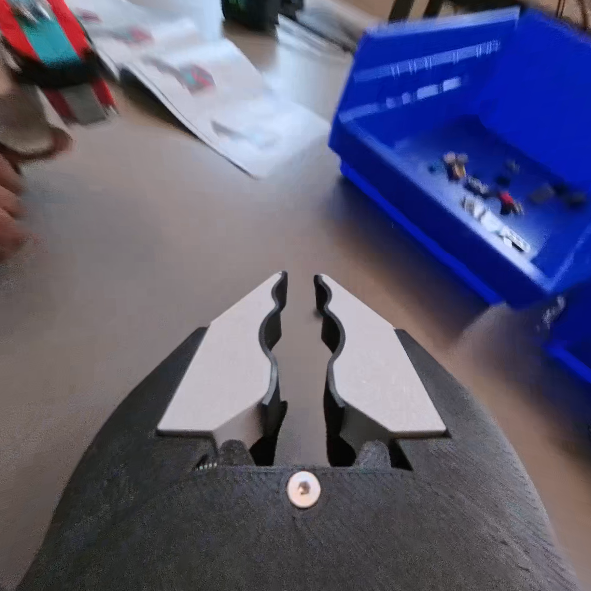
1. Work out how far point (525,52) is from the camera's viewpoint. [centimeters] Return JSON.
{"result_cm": 31}
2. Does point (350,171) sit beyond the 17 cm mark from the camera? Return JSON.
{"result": true}
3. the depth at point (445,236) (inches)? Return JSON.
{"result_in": 8}
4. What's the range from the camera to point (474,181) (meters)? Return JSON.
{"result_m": 0.29}
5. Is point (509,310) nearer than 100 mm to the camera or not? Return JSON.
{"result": false}
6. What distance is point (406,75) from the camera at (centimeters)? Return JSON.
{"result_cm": 24}
